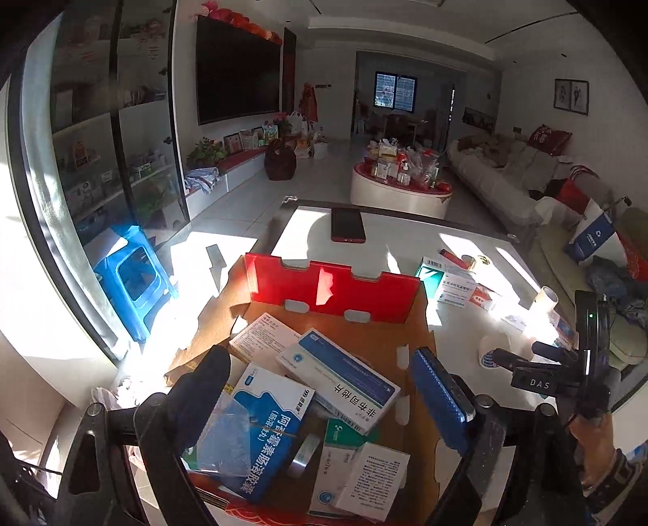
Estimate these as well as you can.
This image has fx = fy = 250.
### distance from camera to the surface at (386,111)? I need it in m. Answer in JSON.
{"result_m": 5.17}

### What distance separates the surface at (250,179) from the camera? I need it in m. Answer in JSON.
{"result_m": 2.37}

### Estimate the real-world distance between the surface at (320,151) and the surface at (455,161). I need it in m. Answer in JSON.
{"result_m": 1.97}

